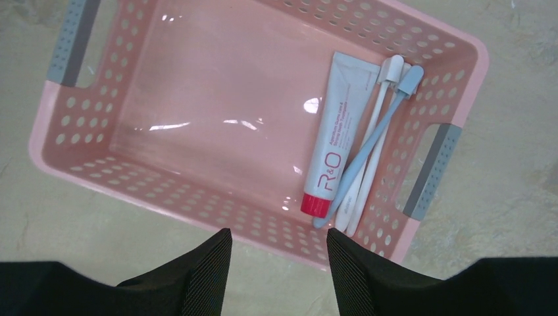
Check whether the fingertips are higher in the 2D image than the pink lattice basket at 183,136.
no
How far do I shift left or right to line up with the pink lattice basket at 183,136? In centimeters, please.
left by 9.8
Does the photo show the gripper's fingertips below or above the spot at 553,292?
above
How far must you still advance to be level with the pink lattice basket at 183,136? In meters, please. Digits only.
0.149
